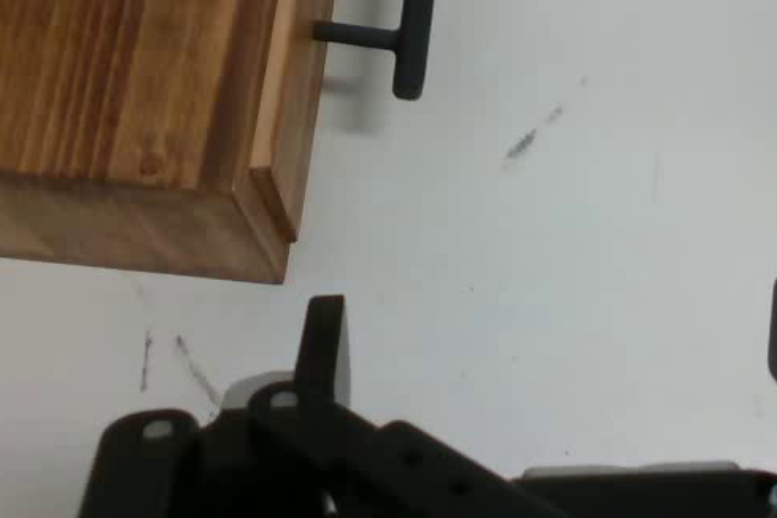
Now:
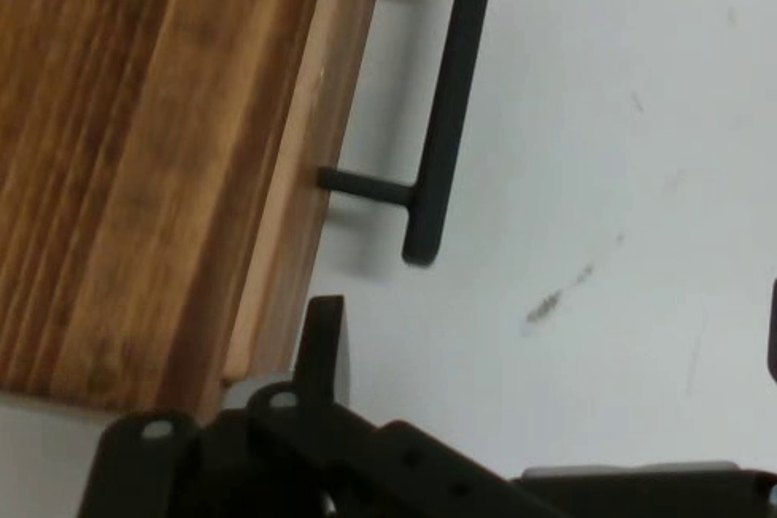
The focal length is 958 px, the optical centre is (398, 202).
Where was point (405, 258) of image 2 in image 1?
[395, 93]
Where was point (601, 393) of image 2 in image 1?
[577, 209]
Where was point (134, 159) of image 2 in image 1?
out of view
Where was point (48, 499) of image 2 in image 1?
[100, 339]
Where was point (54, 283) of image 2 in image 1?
[102, 96]
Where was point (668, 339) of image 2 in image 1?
[631, 159]
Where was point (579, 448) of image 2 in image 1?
[562, 256]
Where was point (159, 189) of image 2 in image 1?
[182, 16]
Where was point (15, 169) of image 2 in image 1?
[57, 10]
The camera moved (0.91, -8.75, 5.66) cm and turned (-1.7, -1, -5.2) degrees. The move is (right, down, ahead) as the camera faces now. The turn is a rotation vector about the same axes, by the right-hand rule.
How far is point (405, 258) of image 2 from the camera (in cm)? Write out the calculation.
In image 1: (395, 93)
Lens distortion: small
With the camera's turn undone = (395, 93) rotated by (1.7, 1, 5.2) degrees = (423, 65)
Parallax in y = 65 − 258 = -193 px
Pixels from centre = 65 − 202 = -137 px
Depth = (focal length × move down − pixels from centre × move ahead) ÷ parallax = (958 × (-8.75) − (-137) × 5.66) ÷ (-193) = (-8382.5 − (-775.42)) ÷ (-193) = -7607.08 ÷ (-193) = 39.4 cm
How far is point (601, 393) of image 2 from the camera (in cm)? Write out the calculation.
In image 1: (577, 209)
Lens distortion: small
With the camera's turn undone = (577, 209) rotated by (1.7, 1, 5.2) degrees = (594, 198)
Parallax in y = 198 − 393 = -195 px
Pixels from centre = 198 − 202 = -4 px
Depth = (focal length × move down − pixels from centre × move ahead) ÷ parallax = (958 × (-8.75) − (-4) × 5.66) ÷ (-195) = (-8382.5 − (-22.64)) ÷ (-195) = -8359.86 ÷ (-195) = 42.9 cm
